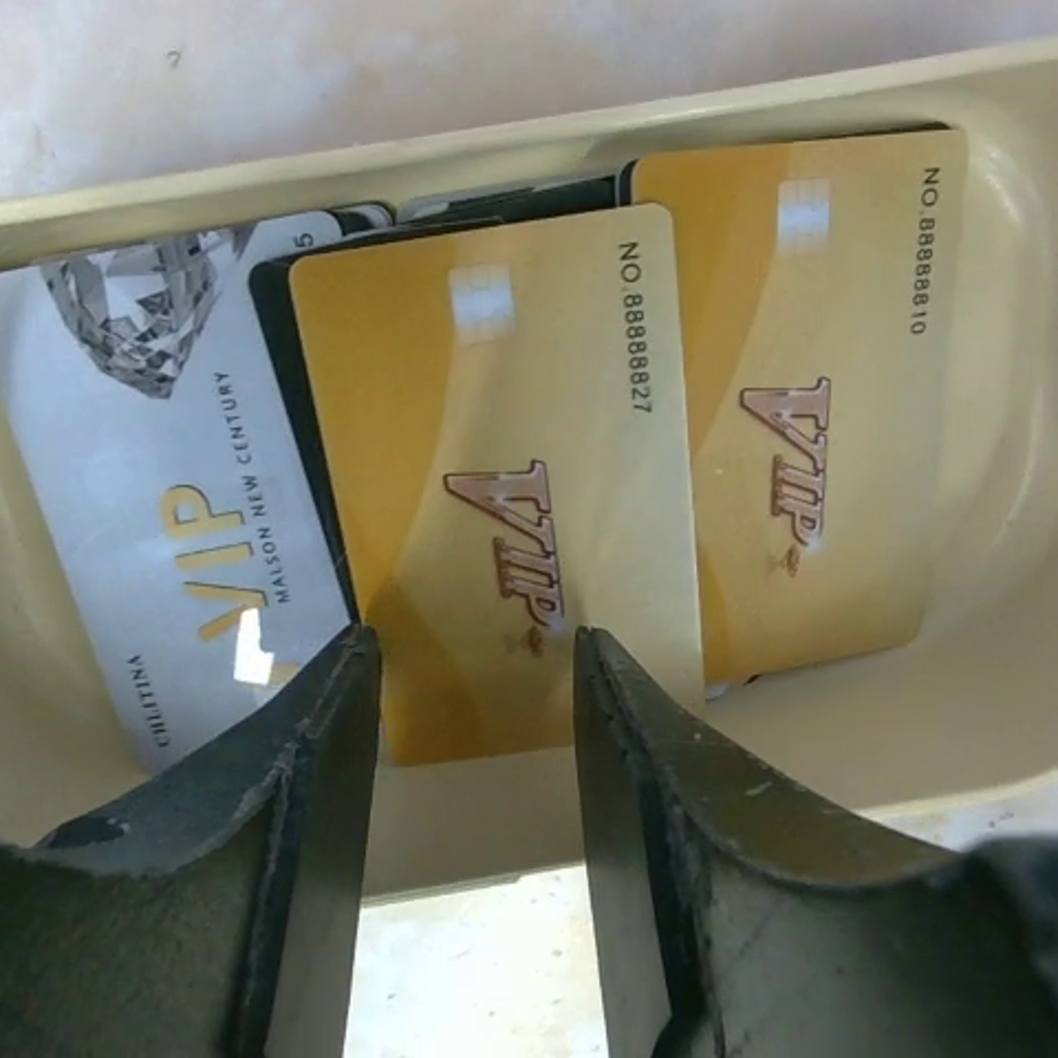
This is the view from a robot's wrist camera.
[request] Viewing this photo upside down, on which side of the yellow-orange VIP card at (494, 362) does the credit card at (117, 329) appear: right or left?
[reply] Right
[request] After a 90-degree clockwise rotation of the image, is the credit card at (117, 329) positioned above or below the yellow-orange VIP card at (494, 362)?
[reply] Above
